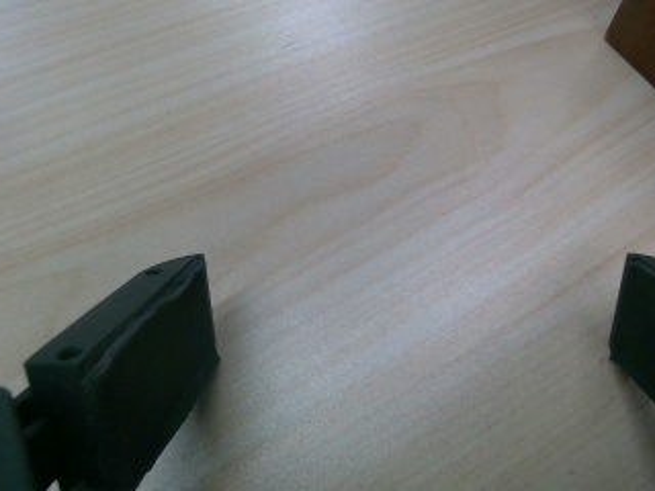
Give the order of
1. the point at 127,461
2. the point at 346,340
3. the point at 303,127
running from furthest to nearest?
the point at 303,127 > the point at 346,340 > the point at 127,461

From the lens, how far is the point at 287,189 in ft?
0.412

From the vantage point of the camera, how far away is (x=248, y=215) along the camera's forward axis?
0.402ft

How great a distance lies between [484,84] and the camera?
0.137 m

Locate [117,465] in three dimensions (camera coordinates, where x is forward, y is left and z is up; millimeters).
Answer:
(63, 28, -30)

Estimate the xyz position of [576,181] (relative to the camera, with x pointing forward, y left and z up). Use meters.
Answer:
(0.118, -0.070, 0.018)

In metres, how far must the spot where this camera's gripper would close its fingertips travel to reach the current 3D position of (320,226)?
0.026

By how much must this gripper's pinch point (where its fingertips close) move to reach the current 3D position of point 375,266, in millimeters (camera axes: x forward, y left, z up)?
(0, 8, 2)

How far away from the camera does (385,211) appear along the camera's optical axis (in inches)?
4.70

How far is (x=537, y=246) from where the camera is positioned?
110 mm

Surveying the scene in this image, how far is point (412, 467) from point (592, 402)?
0.043m

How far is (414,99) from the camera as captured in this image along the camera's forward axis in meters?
0.137

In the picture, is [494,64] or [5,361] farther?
[494,64]

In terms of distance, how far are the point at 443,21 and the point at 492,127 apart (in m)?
0.049

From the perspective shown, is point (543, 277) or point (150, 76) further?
point (150, 76)

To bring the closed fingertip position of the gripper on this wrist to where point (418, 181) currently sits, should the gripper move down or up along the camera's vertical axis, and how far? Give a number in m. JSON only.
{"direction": "up", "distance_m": 0.026}

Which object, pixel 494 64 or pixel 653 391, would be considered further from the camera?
pixel 494 64

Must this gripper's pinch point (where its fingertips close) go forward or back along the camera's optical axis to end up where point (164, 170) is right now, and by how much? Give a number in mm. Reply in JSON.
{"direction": "forward", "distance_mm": 20}

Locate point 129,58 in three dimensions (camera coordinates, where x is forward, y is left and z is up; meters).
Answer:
(0.154, 0.065, 0.062)

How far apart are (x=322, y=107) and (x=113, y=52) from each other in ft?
0.248

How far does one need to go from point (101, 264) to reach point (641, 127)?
15.8 cm

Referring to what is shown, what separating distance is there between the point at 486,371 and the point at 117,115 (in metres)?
0.129

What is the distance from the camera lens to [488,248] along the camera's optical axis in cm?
11.2

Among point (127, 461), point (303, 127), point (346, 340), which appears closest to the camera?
point (127, 461)

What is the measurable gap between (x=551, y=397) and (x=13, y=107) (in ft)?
0.570

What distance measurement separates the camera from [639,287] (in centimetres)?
7.6

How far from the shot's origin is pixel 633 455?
8.7 cm
